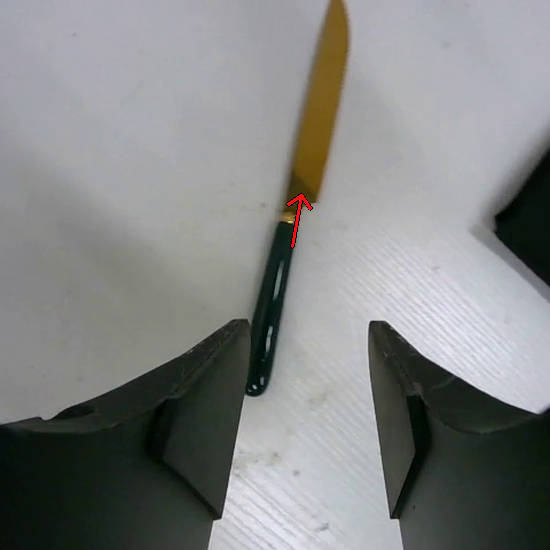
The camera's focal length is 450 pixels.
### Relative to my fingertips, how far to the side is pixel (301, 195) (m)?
left by 0.009 m

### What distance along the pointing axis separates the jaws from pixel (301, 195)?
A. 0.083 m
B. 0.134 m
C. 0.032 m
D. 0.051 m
A

